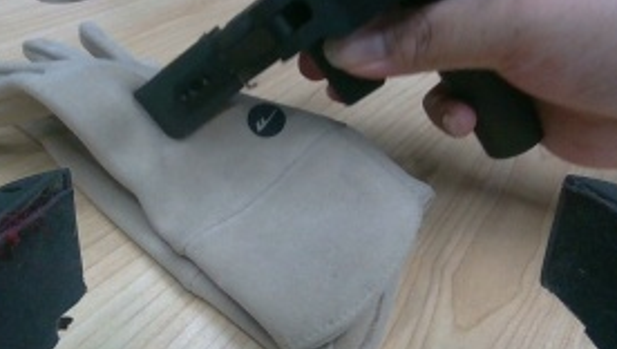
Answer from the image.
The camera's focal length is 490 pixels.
Between the small round black logo located at (267, 119) and pixel (195, 1), the object deeper in the scene is pixel (195, 1).
Pixel (466, 316) has a depth from the camera of 17.3cm.
From the lens, pixel (255, 50) is about 15.4cm away.
Of pixel (148, 316) and pixel (537, 184), nearest the camera position is pixel (148, 316).
Pixel (74, 276) lies at roughly 8.4cm from the camera.
